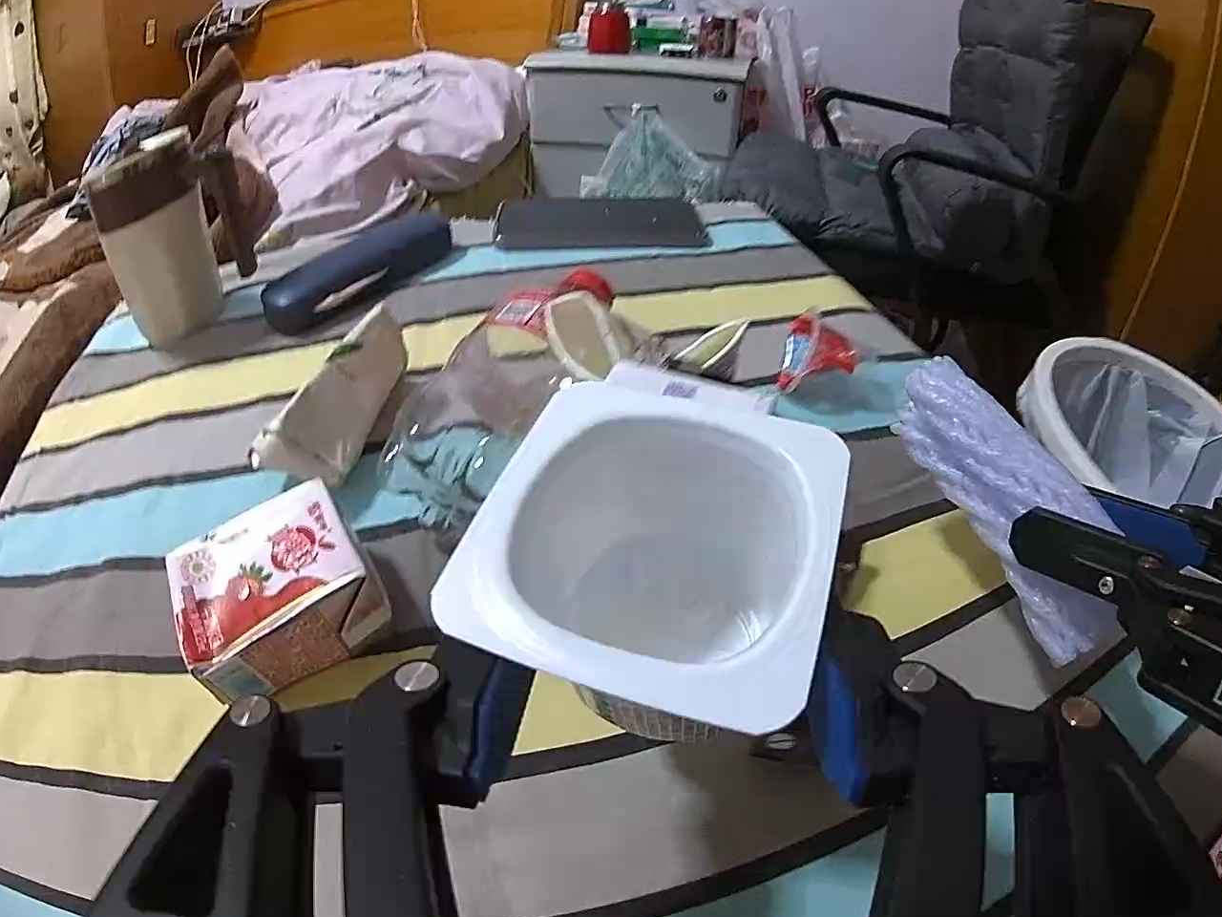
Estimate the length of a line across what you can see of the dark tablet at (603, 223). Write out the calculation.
Physical size: about 15.9 cm
Edge pixels: (496, 223), (702, 223)
Size in pixels = 702 - 496 = 206 px
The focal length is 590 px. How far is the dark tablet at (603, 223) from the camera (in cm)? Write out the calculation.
Distance = focal length * physical size / size in pixels = 590 * 15.9 / 206 = 45.5 cm
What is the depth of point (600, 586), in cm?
10.1
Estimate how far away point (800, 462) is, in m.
0.106
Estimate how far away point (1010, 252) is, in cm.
64.7
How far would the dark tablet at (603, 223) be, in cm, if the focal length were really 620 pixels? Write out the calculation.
Distance = focal length * physical size / size in pixels = 620 * 15.9 / 206 = 47.9 cm
